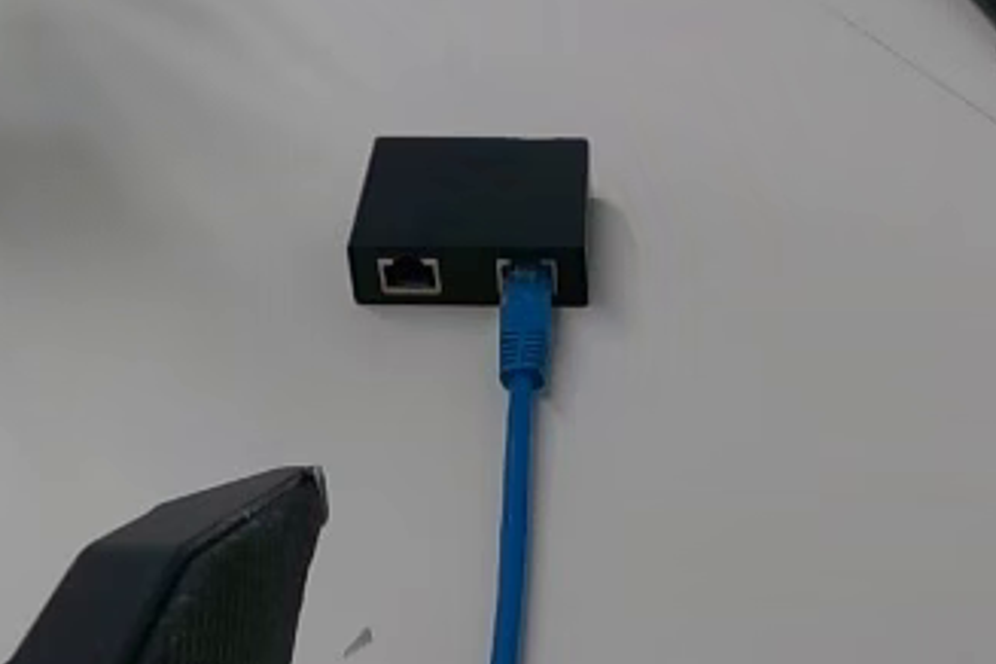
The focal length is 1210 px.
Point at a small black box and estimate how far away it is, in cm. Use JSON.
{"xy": [452, 208], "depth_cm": 28.3}
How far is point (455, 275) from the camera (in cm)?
28.0
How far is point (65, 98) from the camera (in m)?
0.34
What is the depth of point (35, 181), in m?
0.32
